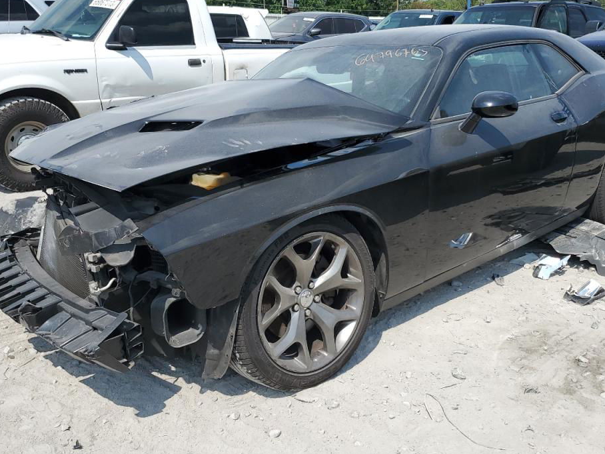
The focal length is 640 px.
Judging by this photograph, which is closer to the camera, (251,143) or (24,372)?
(251,143)

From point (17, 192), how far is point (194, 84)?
2138mm

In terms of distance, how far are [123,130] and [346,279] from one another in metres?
1.30

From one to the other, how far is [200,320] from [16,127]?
4.21 meters

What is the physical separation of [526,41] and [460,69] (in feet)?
2.81

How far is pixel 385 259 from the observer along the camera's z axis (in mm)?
3294

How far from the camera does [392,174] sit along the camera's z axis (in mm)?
3181

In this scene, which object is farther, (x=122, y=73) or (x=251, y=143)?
(x=122, y=73)

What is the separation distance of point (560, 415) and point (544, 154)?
170cm

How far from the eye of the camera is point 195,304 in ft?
8.52

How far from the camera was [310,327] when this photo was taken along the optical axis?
10.4 ft

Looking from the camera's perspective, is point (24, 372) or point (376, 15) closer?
point (24, 372)

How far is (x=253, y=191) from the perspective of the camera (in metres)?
2.80

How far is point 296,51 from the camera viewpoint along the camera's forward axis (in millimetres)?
4548

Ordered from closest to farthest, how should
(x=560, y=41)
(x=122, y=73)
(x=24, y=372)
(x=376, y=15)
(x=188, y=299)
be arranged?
(x=188, y=299) < (x=24, y=372) < (x=560, y=41) < (x=122, y=73) < (x=376, y=15)

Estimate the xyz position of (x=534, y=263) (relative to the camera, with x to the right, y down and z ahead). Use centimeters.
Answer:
(167, 26, 456)

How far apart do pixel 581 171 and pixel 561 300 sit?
3.10 feet

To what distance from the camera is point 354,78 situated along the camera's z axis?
3.78 m

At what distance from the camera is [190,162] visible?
265 cm

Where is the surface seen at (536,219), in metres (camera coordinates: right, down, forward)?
(1.53, -0.05, 4.14)

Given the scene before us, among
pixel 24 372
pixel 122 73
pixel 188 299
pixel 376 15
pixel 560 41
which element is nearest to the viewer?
pixel 188 299

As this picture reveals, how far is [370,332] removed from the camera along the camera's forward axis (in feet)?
11.9

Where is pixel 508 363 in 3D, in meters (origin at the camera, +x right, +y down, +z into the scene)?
(1.09, 0.72, 3.36)
